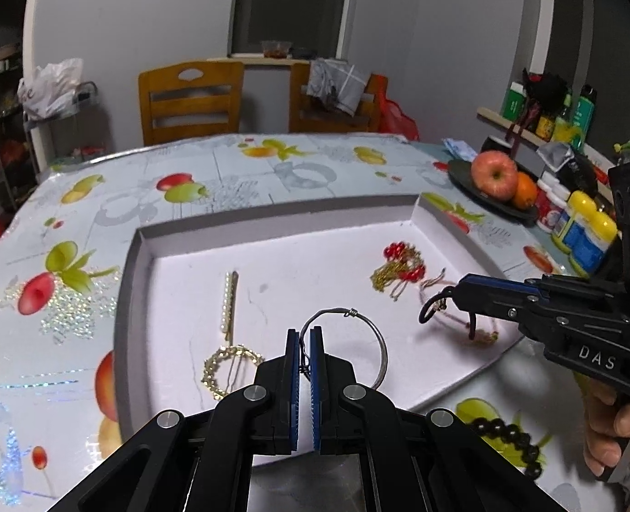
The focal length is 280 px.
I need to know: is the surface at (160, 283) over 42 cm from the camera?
No
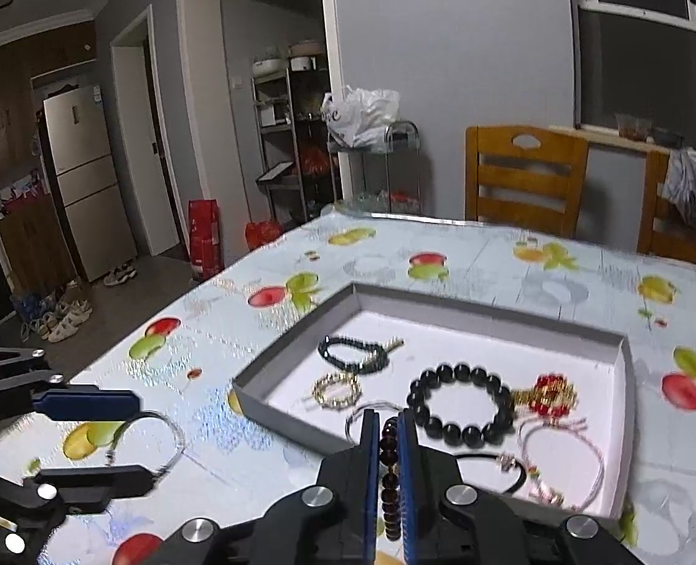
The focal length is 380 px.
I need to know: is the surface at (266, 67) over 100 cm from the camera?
Yes
